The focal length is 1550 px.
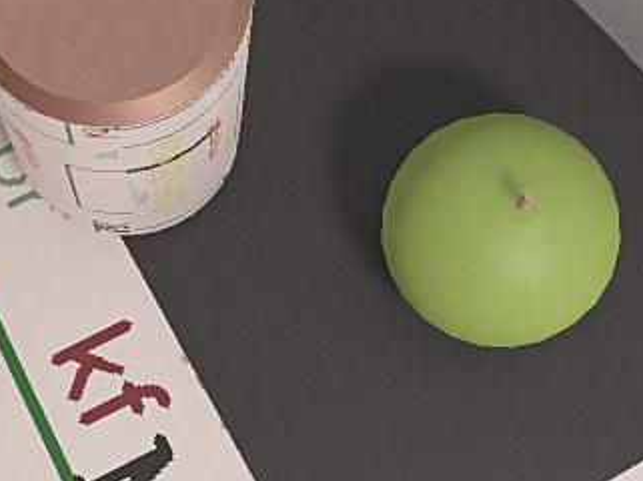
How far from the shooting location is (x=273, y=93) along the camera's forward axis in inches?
18.17

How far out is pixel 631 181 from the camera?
18.29 inches

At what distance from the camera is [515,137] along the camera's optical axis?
1.341ft

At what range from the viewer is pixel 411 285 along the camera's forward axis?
0.415 m

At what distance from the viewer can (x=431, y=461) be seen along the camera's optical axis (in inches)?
17.44

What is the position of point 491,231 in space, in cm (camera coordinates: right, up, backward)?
(4.3, 0.2, -39.9)

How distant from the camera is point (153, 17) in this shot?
1.101 feet

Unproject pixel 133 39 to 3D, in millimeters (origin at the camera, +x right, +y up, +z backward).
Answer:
(-41, 44, -334)

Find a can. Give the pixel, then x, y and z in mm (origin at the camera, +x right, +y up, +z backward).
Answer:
[113, 35], at (-45, 45, -334)

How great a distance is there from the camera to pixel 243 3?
0.340 metres

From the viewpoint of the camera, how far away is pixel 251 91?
46.1cm
